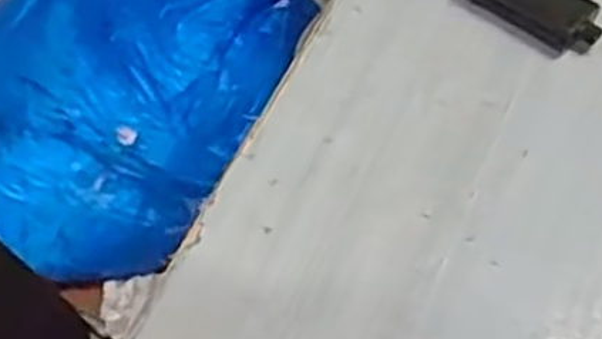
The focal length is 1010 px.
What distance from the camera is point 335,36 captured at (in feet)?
2.284

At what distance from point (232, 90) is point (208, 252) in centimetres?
74.4

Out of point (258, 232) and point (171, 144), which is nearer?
point (258, 232)

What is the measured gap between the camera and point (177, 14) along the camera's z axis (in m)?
1.296

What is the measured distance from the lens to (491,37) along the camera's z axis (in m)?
0.699

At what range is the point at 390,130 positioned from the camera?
25.57 inches

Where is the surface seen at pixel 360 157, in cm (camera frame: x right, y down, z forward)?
(3.8, -0.8, 63.8)

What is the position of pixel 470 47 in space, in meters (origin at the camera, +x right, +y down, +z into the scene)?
(0.116, -0.084, 0.693)

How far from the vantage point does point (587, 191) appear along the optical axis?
0.626 meters

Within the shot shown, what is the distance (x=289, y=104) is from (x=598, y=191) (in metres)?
0.200

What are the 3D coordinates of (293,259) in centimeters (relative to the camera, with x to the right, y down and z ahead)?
(-0.4, 5.3, 59.0)

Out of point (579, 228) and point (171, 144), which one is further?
point (171, 144)

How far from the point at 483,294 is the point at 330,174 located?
11.8 cm

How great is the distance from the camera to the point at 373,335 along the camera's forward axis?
0.566m

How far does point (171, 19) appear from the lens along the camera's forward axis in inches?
50.97

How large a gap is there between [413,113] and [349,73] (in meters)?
0.052

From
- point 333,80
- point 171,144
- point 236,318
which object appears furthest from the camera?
point 171,144

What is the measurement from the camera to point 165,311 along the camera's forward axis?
0.559m

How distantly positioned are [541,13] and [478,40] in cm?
4.9

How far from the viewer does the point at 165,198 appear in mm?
1311

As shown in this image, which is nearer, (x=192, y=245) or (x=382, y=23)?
(x=192, y=245)

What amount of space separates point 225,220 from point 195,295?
5.3 centimetres

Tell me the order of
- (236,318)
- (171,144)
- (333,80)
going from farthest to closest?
(171,144) → (333,80) → (236,318)
